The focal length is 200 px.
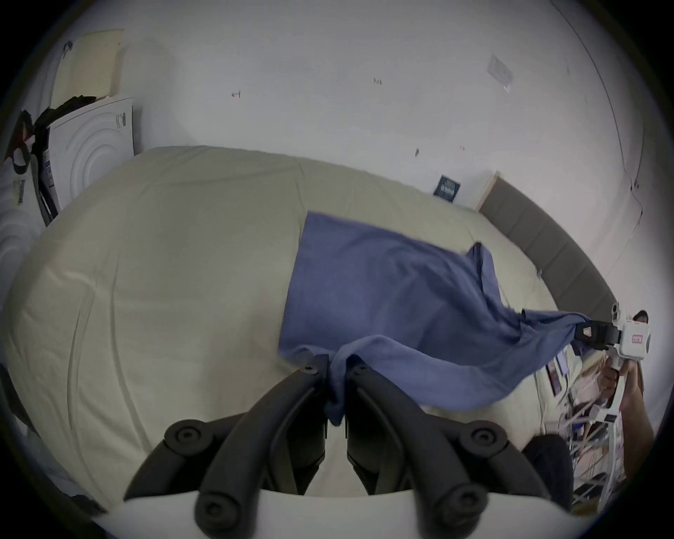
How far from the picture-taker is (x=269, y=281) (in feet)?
0.919

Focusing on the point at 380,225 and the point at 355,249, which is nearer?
the point at 355,249

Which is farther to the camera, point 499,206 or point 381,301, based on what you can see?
point 499,206

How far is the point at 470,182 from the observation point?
105.9 centimetres

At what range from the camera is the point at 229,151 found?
0.689 metres

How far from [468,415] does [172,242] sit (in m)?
0.558

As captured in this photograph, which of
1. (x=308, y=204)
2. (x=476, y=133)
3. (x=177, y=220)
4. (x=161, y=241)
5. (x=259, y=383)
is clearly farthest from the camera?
(x=476, y=133)

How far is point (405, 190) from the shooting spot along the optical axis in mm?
869

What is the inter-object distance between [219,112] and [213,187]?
0.676 metres

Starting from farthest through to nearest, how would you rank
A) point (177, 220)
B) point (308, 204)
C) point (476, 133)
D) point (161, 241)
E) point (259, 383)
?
point (476, 133), point (308, 204), point (177, 220), point (161, 241), point (259, 383)

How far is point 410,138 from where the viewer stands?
874 millimetres

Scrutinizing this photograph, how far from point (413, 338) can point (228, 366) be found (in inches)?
10.03

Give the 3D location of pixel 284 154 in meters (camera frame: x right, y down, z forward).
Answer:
(-0.258, -0.571, 0.857)

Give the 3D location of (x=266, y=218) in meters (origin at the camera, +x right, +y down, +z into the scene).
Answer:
(-0.144, -0.107, 0.384)

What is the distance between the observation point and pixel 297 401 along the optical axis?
0.063m

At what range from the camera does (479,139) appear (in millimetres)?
840

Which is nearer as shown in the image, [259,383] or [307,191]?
[259,383]

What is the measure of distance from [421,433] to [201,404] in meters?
0.217

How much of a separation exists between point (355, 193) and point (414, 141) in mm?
632

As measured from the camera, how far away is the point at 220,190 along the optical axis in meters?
0.419

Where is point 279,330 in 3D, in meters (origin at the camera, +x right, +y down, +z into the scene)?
(-0.071, 0.075, 0.234)

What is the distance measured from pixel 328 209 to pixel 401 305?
0.974ft

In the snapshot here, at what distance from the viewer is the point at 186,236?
0.287 metres
